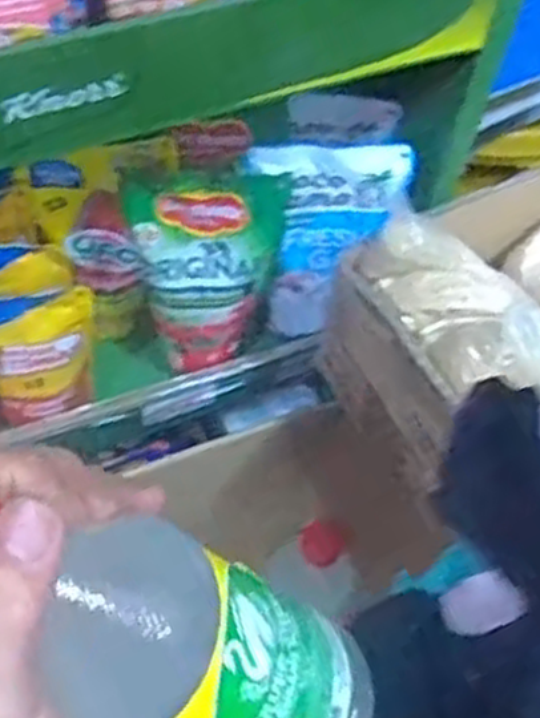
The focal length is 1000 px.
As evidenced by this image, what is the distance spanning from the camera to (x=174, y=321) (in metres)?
0.620

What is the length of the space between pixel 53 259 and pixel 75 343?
0.164 ft

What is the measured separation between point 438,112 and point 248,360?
201mm

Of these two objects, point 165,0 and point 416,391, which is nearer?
point 165,0

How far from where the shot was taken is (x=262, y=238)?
22.33 inches

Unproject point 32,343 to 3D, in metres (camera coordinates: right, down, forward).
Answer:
(-0.135, -0.009, 0.564)

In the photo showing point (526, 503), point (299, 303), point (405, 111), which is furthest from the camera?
point (299, 303)

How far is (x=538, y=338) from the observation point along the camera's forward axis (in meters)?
0.508

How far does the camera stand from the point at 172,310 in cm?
61.3

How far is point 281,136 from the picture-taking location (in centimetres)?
59.9

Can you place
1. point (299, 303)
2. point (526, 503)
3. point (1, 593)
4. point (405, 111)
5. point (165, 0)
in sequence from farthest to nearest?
point (299, 303), point (405, 111), point (165, 0), point (526, 503), point (1, 593)

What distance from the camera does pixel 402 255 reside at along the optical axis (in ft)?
1.830

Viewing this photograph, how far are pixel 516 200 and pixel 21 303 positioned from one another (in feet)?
1.189

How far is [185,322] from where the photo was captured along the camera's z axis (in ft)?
2.039

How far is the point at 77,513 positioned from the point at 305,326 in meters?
0.393

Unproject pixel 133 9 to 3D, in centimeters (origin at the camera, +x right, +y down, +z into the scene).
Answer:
(-5.6, -14.3, 39.8)

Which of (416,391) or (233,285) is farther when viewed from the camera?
(233,285)

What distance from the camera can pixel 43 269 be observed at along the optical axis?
1.877 feet

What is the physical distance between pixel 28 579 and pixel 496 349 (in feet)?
1.069

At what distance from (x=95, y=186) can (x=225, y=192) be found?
92mm

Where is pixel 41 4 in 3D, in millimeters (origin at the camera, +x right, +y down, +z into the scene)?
(-89, -138, 375)

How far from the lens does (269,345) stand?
2.289 feet

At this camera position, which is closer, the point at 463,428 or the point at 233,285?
the point at 463,428
